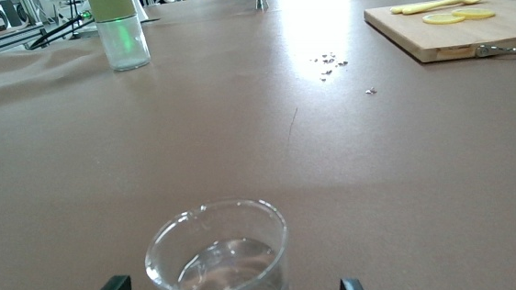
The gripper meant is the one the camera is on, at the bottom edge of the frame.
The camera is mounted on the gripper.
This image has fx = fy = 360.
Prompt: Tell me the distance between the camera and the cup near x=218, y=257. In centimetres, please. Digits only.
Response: 18.8

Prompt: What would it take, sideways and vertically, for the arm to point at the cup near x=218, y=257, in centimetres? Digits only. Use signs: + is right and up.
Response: [-1.2, 0.3]

